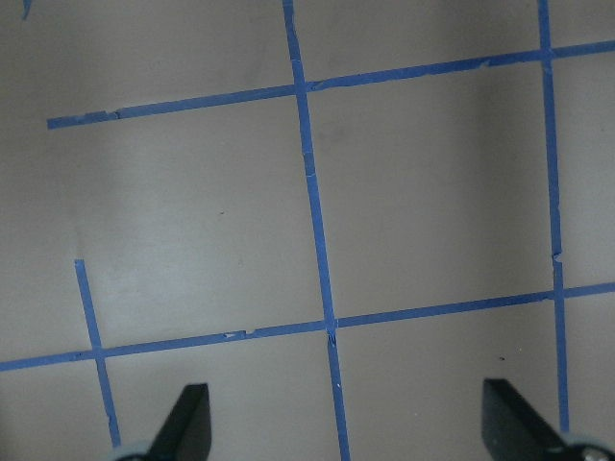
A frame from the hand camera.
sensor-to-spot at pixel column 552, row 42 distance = 43 cm
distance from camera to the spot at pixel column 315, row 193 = 45 cm
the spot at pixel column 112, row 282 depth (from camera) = 46 cm
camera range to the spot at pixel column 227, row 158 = 44 cm
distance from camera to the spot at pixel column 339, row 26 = 42 cm
